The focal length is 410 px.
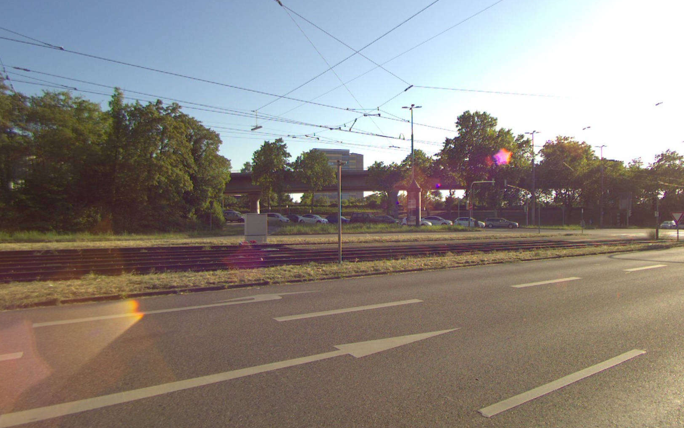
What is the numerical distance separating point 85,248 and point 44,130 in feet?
85.7

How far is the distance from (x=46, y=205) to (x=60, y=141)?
706 cm

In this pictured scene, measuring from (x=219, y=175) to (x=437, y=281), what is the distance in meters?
37.0

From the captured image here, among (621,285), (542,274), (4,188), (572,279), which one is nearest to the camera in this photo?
(621,285)

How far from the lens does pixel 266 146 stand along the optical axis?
79.5 meters

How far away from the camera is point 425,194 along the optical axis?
69.7m

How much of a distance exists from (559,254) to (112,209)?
33.4 meters

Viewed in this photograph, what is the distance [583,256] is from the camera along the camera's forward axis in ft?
51.1

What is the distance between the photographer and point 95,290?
7.84 meters

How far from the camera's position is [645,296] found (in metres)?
7.82

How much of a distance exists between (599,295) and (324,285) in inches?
213

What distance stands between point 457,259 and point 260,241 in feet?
37.6

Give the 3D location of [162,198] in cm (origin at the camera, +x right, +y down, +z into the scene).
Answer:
(-1841, -151, 4309)

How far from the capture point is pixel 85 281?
27.4ft

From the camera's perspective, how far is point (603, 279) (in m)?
9.91

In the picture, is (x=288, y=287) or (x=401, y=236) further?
(x=401, y=236)

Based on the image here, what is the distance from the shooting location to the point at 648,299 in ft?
24.9

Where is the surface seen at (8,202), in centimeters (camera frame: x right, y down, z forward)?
(-2343, -79, 2974)

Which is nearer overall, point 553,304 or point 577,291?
point 553,304

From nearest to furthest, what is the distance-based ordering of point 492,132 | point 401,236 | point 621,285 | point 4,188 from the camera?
point 621,285, point 401,236, point 4,188, point 492,132

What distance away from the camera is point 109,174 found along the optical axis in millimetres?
36434

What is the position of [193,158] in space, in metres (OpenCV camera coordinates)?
(-14.66, -5.27, 41.47)

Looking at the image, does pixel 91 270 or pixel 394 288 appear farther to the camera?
pixel 91 270
